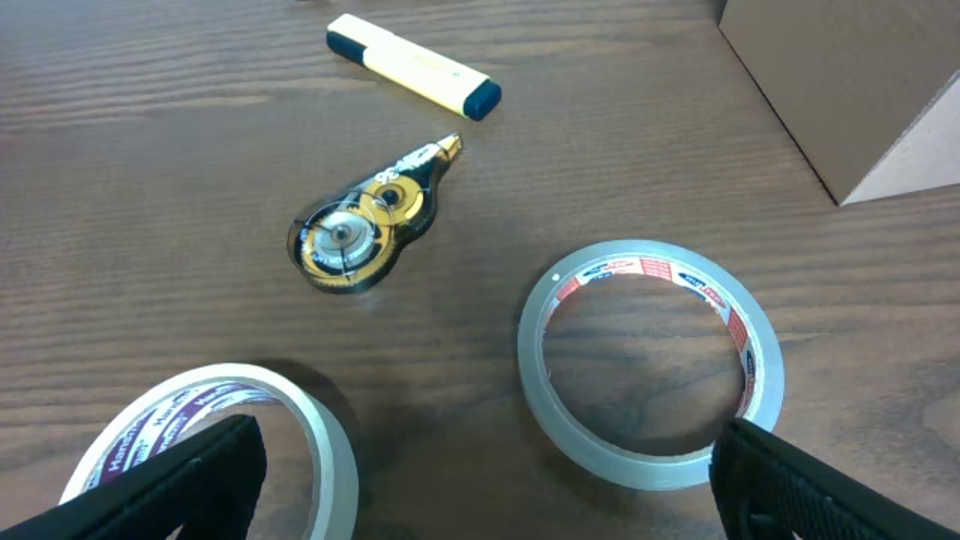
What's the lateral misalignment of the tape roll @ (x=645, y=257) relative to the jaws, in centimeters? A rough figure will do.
7 cm to the right to line up with the tape roll @ (x=645, y=257).
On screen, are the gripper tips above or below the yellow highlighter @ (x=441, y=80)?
The gripper tips appear below the yellow highlighter @ (x=441, y=80) in the photo.
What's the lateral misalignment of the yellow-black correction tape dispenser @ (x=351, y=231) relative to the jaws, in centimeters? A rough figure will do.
6 cm to the left to line up with the yellow-black correction tape dispenser @ (x=351, y=231).
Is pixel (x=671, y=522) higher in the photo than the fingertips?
No.
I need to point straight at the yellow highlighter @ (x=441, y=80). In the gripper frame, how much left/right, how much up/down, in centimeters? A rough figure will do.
Aligning the claw with the yellow highlighter @ (x=441, y=80) in the gripper frame takes 2 cm to the left and 5 cm up.
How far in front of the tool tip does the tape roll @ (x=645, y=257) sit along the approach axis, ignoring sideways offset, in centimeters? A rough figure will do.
11 cm forward.
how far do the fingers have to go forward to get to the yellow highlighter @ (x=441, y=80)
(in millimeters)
About 205 mm, forward only.
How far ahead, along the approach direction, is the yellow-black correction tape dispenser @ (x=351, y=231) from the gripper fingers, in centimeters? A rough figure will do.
Roughly 13 cm ahead of the tips.
